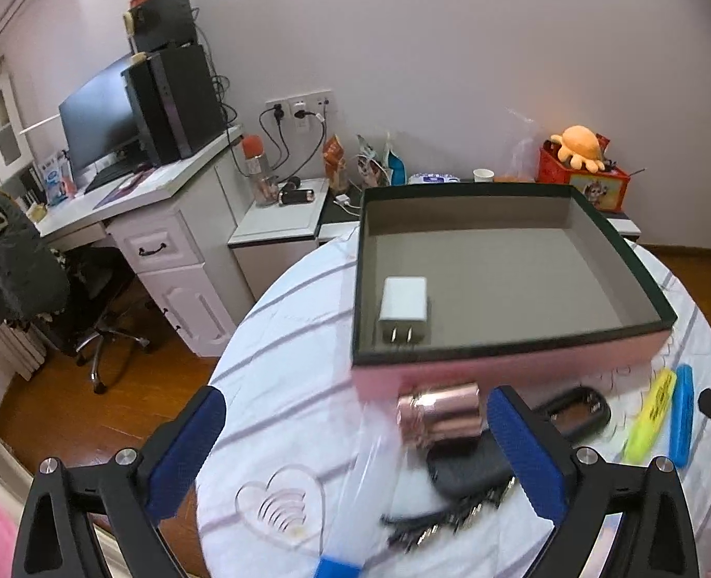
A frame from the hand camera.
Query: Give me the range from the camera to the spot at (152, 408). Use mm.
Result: It's roughly 1027 millimeters from the lens.
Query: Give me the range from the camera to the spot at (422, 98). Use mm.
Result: It's roughly 959 millimeters from the lens.
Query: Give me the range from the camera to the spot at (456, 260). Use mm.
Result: It's roughly 334 millimeters from the lens.
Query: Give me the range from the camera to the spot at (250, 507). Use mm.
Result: It's roughly 175 millimeters from the lens.
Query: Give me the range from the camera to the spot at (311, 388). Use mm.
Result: It's roughly 245 millimeters from the lens.
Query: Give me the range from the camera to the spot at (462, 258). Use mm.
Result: It's roughly 335 millimeters from the lens.
